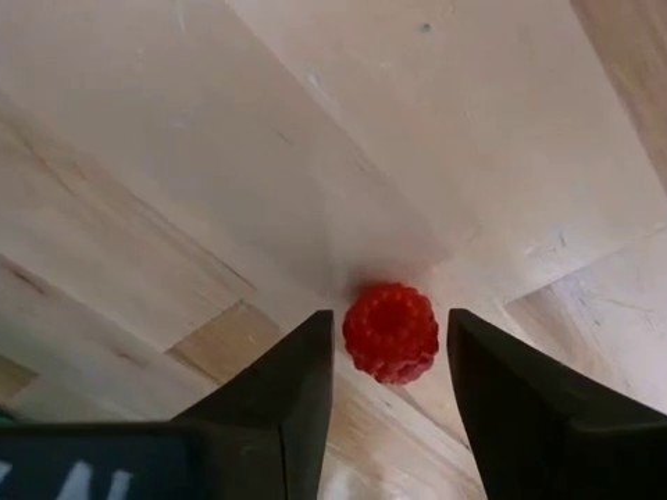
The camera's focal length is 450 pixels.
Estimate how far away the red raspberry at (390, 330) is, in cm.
11.5
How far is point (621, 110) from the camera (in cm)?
8.3
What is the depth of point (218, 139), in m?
0.091
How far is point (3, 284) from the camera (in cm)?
12.0
